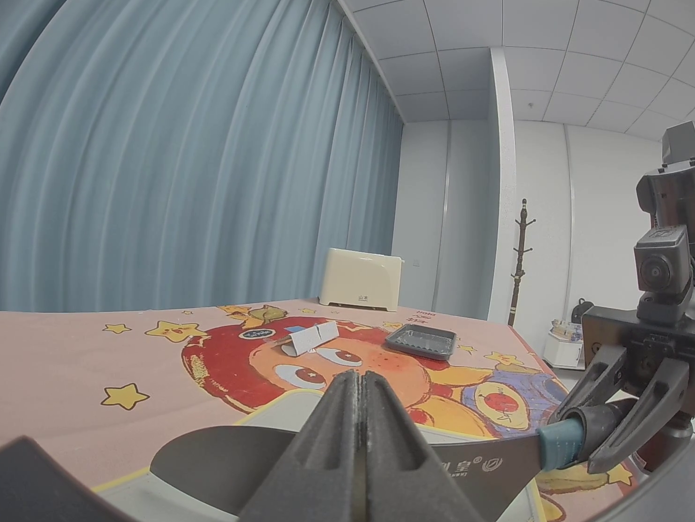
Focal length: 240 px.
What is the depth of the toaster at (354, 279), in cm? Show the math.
Real size ≈ 21.9 cm
Opposite edges: (324, 276), (399, 285)
Apparent size = √((399 − 324)² + (285 − 276)²) = 76 px
Distance from the camera = focal length × real size / apparent size = 240 × 21.9 / 76 = 69.2 cm
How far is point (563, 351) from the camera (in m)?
1.681
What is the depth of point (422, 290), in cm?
280.3
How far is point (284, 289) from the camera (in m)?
1.325
